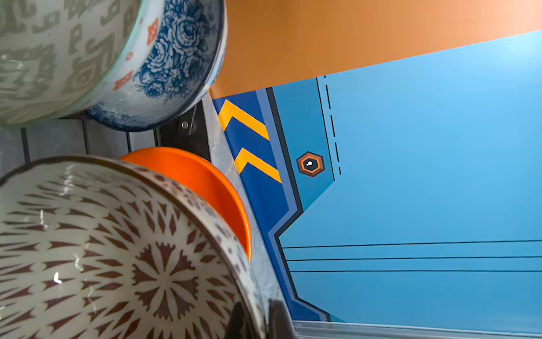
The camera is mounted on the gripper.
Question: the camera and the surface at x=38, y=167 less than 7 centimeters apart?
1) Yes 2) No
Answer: 2

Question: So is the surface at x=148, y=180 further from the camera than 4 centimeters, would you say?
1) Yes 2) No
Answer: 1

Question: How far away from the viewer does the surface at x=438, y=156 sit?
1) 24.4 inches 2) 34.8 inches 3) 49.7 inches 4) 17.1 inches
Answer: 4

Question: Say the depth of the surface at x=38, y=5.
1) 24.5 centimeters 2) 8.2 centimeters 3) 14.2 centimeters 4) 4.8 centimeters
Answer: 3

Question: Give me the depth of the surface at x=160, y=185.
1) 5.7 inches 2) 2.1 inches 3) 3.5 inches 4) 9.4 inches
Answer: 3

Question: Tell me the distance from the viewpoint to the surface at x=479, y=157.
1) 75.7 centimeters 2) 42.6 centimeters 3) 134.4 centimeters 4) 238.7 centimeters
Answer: 2

